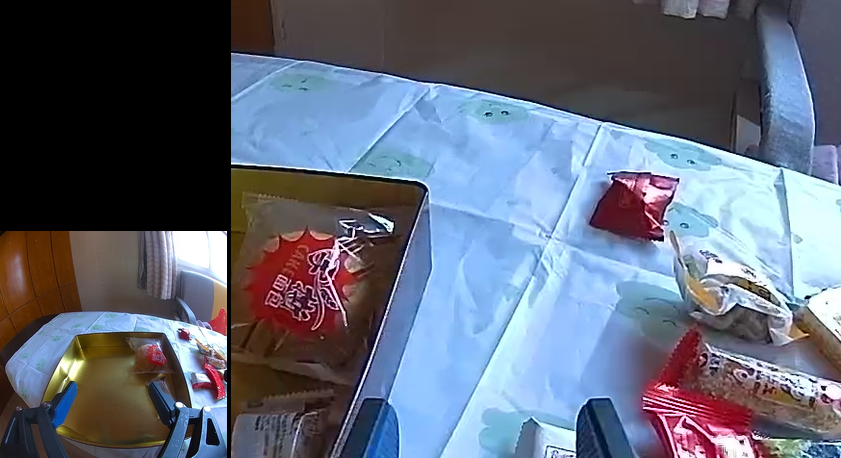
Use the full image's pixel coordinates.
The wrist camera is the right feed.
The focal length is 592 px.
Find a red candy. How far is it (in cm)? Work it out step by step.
Pixel: (632, 205)
Opposite edges: (601, 194), (666, 212)
Size in the image = √((666 - 601)² + (212 - 194)²) = 67 px
Real size ≈ 4.6 cm
Distance = focal length × real size / size in the image = 592 × 4.6 / 67 = 40.6 cm
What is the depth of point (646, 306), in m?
0.34
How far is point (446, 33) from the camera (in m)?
1.53
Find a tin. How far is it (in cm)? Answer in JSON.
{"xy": [403, 296], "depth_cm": 27.5}
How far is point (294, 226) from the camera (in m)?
0.30
